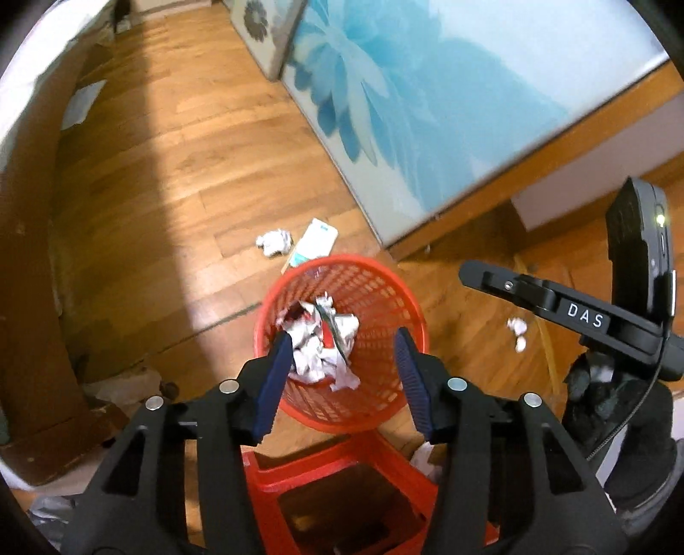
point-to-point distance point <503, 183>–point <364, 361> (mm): 490
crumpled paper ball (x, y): <274, 242>
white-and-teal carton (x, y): <314, 244>
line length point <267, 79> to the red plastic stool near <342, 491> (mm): 1368
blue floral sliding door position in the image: <406, 94>
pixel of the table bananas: Not in view.
